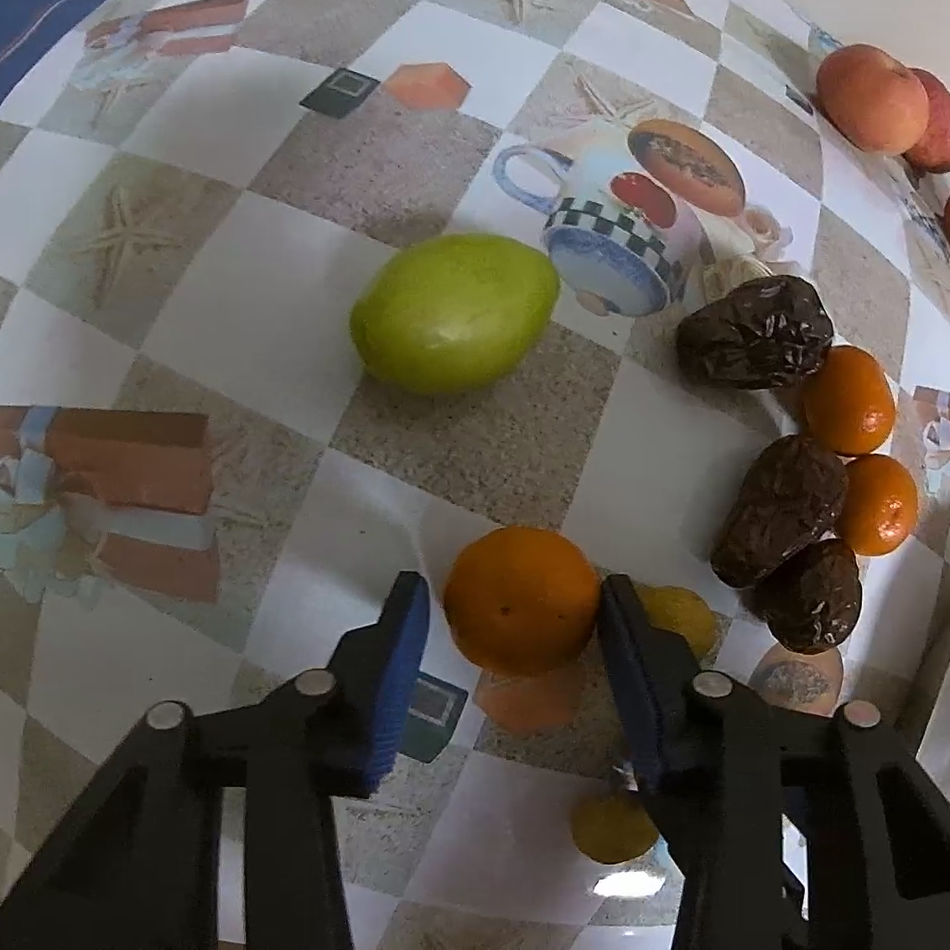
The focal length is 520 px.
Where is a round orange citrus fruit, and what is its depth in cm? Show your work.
Location: (523, 592)
Edge pixels: (445, 587), (594, 617)
Span in pixels = sqrt((594 - 445)**2 + (617 - 587)**2) = 152 px
Actual span ~ 3.4 cm
Depth = focal length * actual span / span in pixels = 520 * 3.4 / 152 = 11.6 cm
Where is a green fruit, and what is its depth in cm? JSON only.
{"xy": [454, 312], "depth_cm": 10.7}
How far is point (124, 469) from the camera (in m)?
0.113
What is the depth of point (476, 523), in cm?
13.4
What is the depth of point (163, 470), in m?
0.116
